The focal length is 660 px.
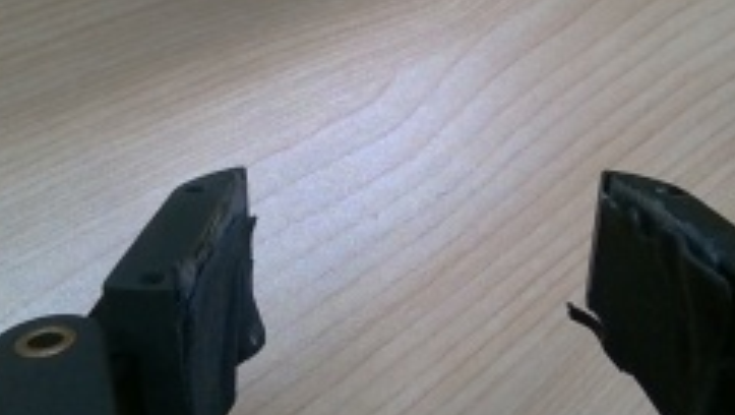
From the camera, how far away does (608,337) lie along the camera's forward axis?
0.335 ft

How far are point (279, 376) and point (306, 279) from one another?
24 millimetres

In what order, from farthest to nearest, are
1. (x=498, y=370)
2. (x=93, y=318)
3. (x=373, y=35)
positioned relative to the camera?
(x=373, y=35) → (x=498, y=370) → (x=93, y=318)

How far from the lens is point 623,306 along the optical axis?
0.097 metres

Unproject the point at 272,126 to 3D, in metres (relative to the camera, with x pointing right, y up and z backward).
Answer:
(-0.024, 0.021, -0.170)

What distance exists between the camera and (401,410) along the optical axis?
15.1 centimetres

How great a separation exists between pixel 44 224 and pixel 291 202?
5.6 cm

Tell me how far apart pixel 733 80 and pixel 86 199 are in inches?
8.13

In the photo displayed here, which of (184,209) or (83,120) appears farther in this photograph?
(83,120)

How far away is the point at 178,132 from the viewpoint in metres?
0.162

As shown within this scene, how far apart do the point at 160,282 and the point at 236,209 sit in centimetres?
2.4

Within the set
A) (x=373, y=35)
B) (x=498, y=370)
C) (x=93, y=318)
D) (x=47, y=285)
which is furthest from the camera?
(x=373, y=35)

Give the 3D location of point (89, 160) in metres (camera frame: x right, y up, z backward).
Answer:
(-0.065, 0.011, -0.153)

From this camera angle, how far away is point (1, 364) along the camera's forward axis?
65 millimetres

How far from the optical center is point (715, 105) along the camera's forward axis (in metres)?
0.218

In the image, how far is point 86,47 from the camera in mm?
163

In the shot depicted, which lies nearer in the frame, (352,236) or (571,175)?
(352,236)

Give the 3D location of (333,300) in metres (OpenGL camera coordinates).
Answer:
(-0.008, -0.022, -0.157)

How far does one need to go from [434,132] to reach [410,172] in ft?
0.049

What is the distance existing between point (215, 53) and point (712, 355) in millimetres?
137

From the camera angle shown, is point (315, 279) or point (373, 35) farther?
point (373, 35)

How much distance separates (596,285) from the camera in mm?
106

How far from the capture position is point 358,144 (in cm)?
17.5
